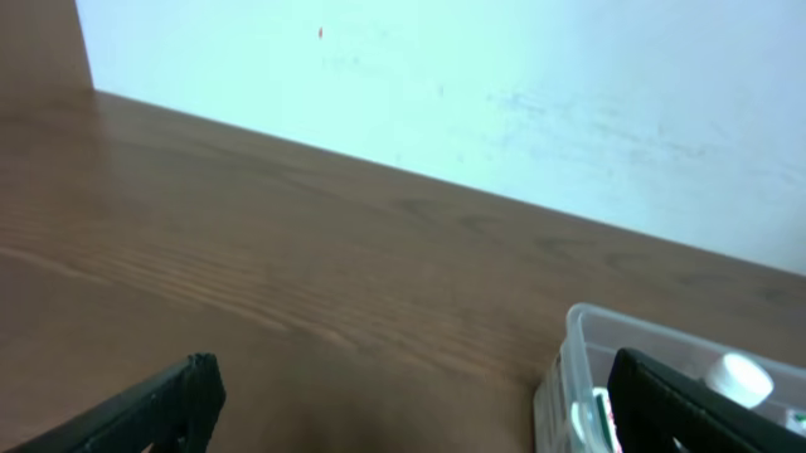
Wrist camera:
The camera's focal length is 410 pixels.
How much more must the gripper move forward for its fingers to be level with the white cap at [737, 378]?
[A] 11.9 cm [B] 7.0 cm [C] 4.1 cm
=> [A]
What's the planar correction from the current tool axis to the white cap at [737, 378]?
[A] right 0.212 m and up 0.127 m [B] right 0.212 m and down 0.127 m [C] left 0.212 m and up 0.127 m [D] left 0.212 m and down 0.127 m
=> [B]
